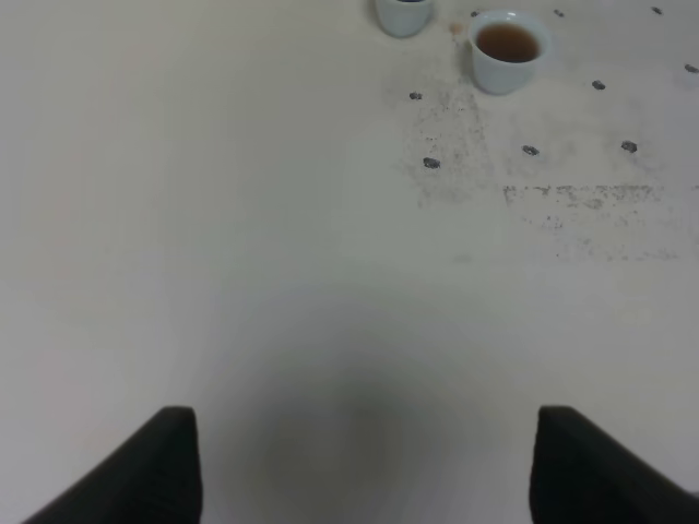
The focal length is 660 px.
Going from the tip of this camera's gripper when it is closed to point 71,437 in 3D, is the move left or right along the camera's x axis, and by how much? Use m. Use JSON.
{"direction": "left", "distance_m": 0.150}

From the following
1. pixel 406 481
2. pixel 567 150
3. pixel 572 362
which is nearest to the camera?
pixel 406 481

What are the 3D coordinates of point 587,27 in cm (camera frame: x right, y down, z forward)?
(19.0, -19.6, 55.0)

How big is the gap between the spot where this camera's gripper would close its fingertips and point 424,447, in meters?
0.25

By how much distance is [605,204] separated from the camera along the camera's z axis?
0.45m

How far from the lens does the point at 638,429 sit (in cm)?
37.0

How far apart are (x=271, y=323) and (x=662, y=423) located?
0.23 meters

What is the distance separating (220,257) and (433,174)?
15.6 cm

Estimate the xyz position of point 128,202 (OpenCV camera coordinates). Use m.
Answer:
(-0.145, -0.041, 0.426)

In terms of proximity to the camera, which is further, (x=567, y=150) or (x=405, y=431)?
(x=567, y=150)

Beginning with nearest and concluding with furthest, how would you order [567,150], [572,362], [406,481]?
[406,481], [572,362], [567,150]

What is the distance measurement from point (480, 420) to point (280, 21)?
34.7cm

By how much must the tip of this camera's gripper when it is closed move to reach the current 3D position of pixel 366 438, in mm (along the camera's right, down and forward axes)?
(2, 63, 235)

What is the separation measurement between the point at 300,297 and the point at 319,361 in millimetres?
43

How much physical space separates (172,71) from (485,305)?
28.4 cm

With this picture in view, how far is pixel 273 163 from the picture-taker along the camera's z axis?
1.480 ft

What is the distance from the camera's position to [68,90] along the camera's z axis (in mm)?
473

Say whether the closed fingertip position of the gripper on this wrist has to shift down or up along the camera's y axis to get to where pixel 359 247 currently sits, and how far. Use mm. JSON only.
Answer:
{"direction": "up", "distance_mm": 42}

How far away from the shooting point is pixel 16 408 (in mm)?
351

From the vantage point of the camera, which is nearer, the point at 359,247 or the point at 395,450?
the point at 395,450

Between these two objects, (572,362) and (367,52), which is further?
(367,52)

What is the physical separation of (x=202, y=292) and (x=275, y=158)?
0.11 meters

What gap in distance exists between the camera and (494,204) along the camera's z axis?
0.44m

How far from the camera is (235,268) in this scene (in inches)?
15.95

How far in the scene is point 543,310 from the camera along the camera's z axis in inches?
15.99

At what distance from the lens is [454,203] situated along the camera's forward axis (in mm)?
442

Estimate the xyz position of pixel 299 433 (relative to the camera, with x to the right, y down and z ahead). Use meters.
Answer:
(-0.030, 0.090, 0.357)
